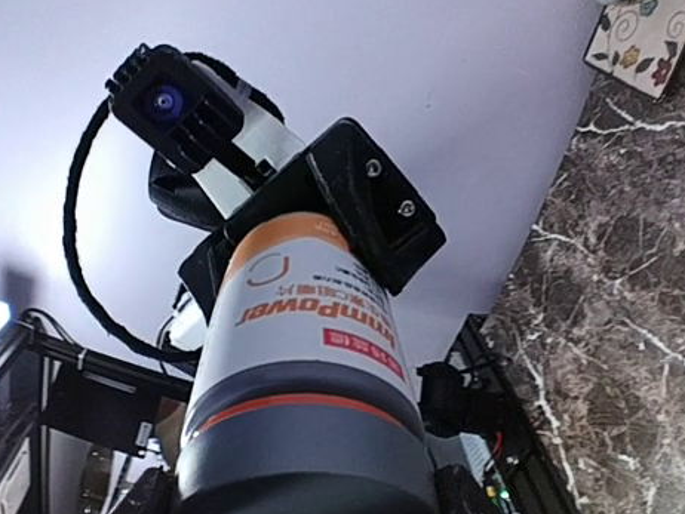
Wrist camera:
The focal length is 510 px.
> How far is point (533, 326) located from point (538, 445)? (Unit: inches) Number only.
6.6
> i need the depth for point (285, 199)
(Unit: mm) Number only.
204
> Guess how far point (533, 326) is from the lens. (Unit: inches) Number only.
26.1
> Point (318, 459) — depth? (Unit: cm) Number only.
7.3
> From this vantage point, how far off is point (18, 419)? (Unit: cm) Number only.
444.4
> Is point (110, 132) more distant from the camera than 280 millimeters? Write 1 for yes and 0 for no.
1
